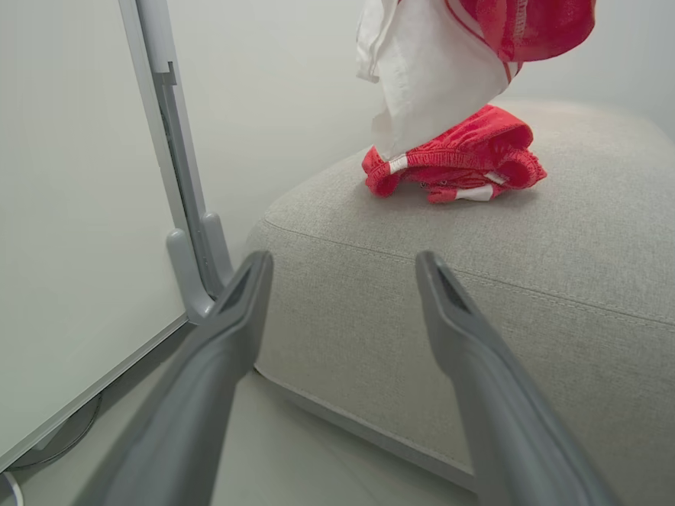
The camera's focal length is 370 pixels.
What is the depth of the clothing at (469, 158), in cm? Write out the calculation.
Real span: about 17.5 cm
Edge pixels: (372, 192), (532, 137)
Apparent span = sqrt((532 - 372)^2 + (192 - 137)^2) = 169 px
Distance = focal length * real span / apparent span = 370 * 17.5 / 169 = 38.3 cm
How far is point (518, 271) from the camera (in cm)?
32.3
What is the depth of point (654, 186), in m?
0.425
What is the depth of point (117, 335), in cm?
57.9
